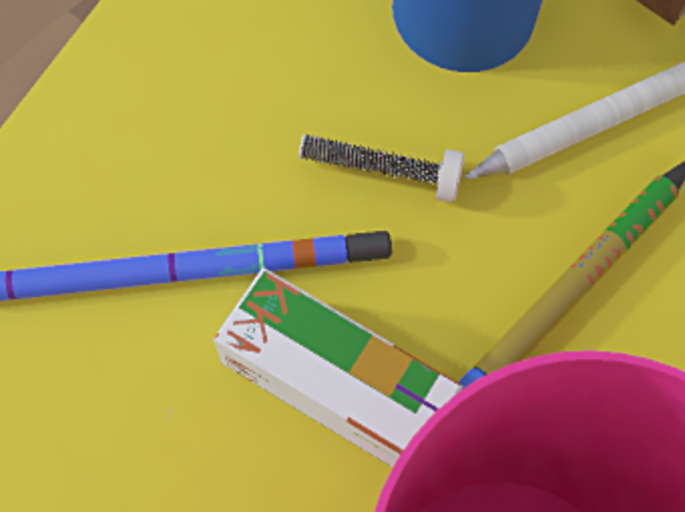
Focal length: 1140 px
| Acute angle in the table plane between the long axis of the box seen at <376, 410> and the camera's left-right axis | 32 degrees |
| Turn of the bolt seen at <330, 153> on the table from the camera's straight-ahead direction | 79 degrees |
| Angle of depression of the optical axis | 70 degrees |
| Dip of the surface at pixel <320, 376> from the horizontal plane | 0 degrees |
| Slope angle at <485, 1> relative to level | 90 degrees |
